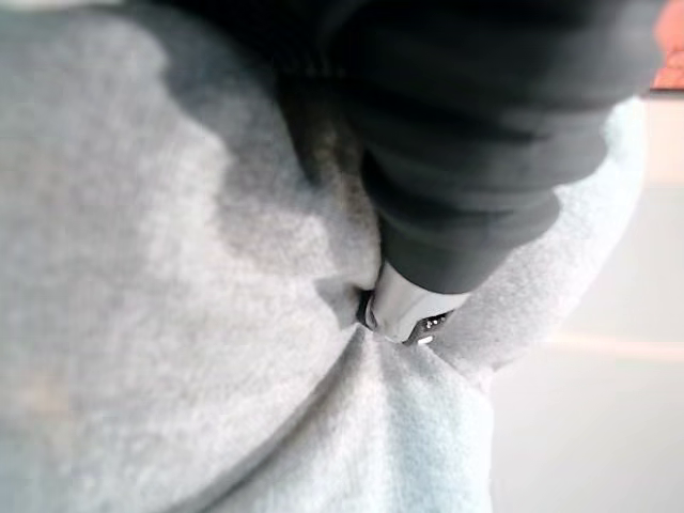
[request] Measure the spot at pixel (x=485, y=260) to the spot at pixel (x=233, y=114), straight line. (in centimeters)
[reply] It comes to 6.4 centimeters.
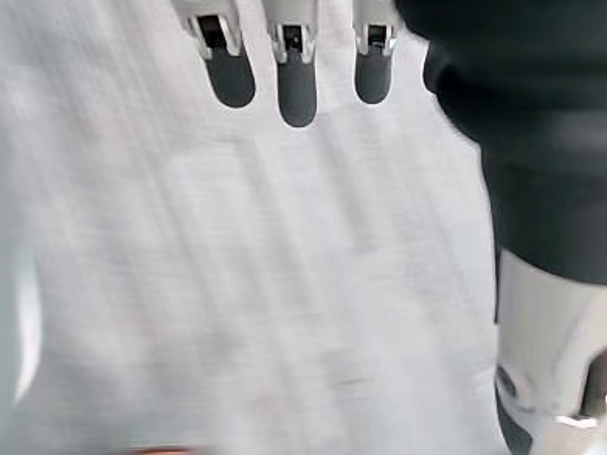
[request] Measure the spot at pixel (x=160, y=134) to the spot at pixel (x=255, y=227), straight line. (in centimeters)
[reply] It comes to 16.3 centimeters.
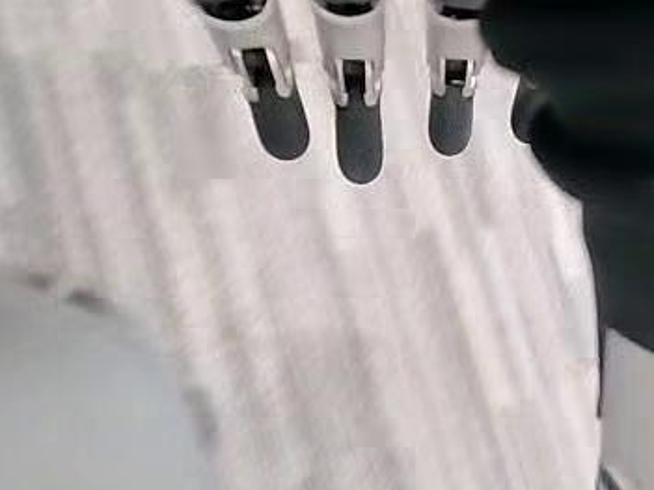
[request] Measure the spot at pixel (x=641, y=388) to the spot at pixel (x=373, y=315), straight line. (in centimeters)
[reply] It comes to 54.9 centimeters.
